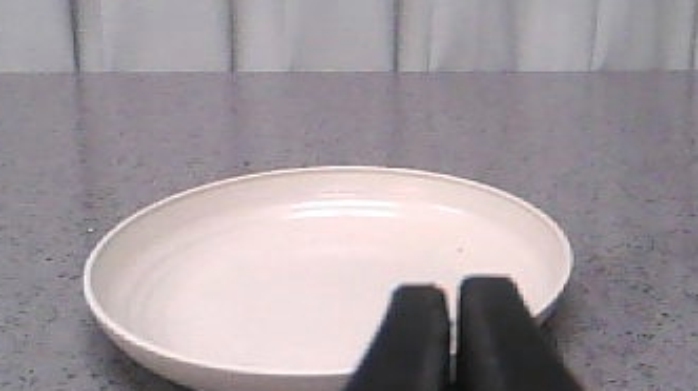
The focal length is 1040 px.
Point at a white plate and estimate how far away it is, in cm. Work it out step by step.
Pixel: (247, 289)
Edge pixels: (87, 299), (568, 274)
Size in the image = √((568 - 87)² + (299 - 274)²) = 482 px
Physical size ≈ 18.3 cm
Distance from the camera = focal length × physical size / size in the image = 1040 × 18.3 / 482 = 39.5 cm
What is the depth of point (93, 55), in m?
0.817
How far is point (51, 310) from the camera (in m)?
0.436
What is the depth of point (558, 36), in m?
0.840
